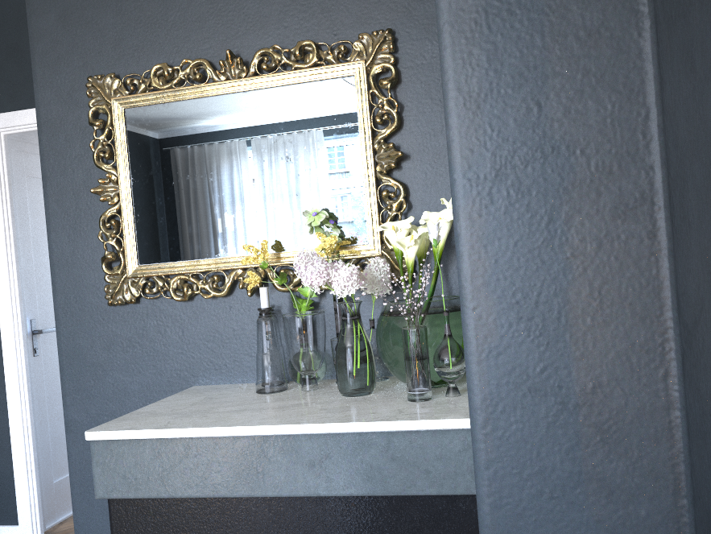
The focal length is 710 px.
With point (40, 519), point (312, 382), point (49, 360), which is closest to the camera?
point (312, 382)

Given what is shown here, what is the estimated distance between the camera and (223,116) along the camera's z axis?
2.30m

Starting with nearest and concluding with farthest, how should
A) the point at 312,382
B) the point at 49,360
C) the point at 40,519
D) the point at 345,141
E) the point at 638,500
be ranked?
1. the point at 638,500
2. the point at 312,382
3. the point at 345,141
4. the point at 40,519
5. the point at 49,360

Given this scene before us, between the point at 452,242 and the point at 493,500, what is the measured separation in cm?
118

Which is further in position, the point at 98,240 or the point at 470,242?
the point at 98,240

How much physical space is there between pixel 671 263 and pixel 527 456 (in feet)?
1.13

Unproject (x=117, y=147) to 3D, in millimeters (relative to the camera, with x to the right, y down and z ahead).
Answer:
(-787, -393, 2369)

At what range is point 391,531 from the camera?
5.32ft

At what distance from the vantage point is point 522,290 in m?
1.04

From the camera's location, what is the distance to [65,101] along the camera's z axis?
2449 millimetres

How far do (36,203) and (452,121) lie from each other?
145 inches

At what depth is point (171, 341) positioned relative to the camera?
238cm

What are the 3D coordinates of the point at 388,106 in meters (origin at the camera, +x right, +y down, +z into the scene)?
(0.10, -0.48, 2.16)

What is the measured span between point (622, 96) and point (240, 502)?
1.25 metres

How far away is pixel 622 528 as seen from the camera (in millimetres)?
1019

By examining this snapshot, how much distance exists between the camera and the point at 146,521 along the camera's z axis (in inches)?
69.5

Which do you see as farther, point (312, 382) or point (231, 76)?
point (231, 76)

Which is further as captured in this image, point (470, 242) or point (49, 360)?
point (49, 360)

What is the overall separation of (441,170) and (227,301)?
0.81 m

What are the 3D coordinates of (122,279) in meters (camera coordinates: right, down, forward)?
(-0.77, 0.04, 2.38)

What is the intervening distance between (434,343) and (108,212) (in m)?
1.21

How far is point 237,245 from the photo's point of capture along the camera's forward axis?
90.4 inches

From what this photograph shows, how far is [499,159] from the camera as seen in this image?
105 cm
